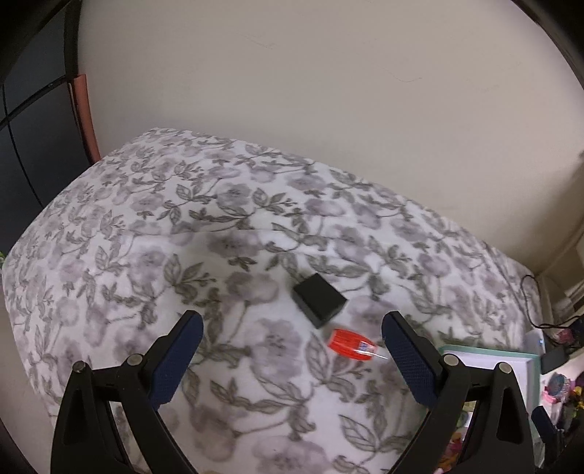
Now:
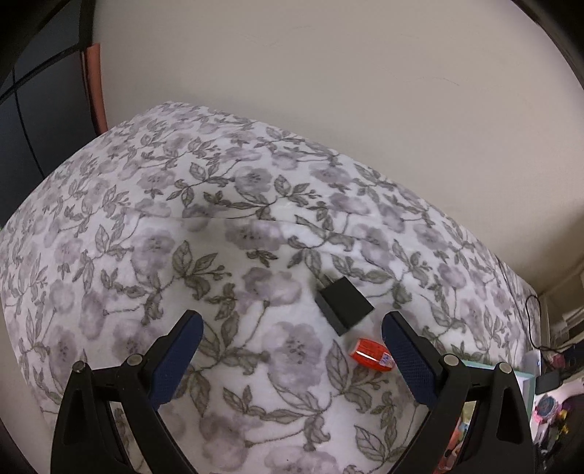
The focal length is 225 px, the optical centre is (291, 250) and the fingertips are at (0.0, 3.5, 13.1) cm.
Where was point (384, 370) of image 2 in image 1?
[364, 359]
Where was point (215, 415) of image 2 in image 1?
[204, 406]
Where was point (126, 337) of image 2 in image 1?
[125, 341]
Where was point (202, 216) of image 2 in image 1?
[188, 231]
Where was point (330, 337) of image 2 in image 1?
[308, 330]
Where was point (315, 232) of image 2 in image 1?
[290, 236]
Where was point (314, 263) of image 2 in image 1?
[290, 264]
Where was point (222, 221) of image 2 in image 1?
[206, 234]
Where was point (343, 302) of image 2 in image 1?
[318, 297]
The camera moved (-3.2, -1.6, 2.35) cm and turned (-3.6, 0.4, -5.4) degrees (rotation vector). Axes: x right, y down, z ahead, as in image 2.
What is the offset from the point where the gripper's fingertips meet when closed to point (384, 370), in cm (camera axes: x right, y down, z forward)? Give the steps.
Match in image 1: (364, 359)
Lens distortion: too large to triangulate
Estimated depth: about 20.0 cm
Right of the camera: about 10.0 cm
Down from the camera: about 12.8 cm
From the fingertips = (right, down, depth) - fingertips = (10.0, 12.8, 20.0) - (0.0, 3.5, 13.1) = (10.0, 9.3, 6.9) cm
Would closing now pinch that exact spot? no
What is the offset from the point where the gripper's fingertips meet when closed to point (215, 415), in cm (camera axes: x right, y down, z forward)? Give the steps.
Match in image 1: (204, 406)
Lens distortion: too large to triangulate
Estimated depth: about 16.1 cm
Right of the camera: about -7.2 cm
Down from the camera: about 15.5 cm
From the fingertips = (right, down, depth) - fingertips = (-7.2, 15.5, 16.1) - (0.0, 3.5, 13.1) = (-7.2, 12.0, 3.0) cm
Would closing now pinch that exact spot? no
